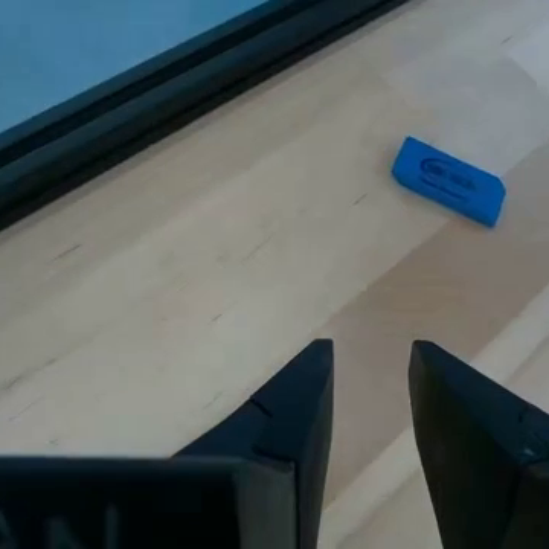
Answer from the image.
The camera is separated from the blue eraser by 20.5 cm.
